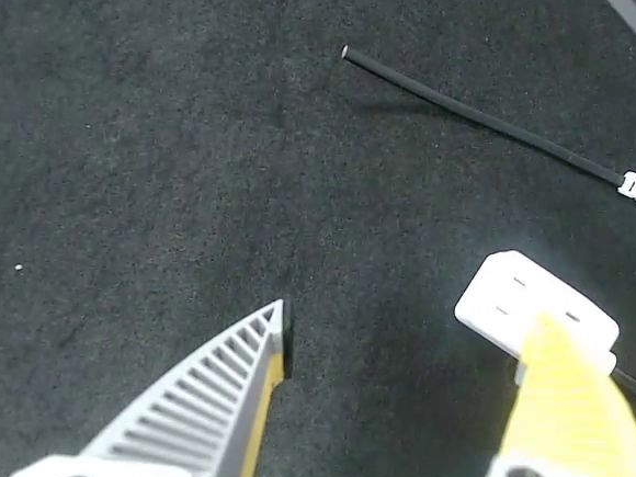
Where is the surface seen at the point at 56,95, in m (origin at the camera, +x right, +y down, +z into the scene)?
(-0.111, -0.060, 0.212)

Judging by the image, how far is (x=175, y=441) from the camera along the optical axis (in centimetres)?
8.6

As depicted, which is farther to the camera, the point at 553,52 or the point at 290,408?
the point at 553,52

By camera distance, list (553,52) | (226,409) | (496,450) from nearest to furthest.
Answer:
(226,409), (496,450), (553,52)

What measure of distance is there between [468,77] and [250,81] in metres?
0.094

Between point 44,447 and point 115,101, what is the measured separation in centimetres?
13.7

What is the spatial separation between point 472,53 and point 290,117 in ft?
0.281

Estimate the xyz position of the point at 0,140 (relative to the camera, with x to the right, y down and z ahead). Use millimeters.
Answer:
(-131, -40, 206)

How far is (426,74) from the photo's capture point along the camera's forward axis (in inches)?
8.56

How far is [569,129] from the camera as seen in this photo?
21.2 cm

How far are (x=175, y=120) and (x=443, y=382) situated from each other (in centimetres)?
14.9

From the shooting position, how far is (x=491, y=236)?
199mm

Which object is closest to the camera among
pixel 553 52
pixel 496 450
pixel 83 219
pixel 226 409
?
pixel 226 409

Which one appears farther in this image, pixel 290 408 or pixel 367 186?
pixel 367 186

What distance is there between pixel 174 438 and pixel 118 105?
16.5 cm

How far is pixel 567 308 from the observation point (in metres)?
0.168

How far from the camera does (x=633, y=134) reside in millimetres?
213

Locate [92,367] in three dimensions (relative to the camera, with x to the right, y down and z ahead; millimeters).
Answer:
(-83, 48, 184)

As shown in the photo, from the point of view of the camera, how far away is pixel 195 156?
0.205 meters

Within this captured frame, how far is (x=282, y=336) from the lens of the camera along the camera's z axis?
0.119 meters

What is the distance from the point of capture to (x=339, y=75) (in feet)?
0.710

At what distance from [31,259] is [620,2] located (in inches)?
10.96

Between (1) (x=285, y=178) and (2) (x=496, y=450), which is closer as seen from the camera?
(2) (x=496, y=450)
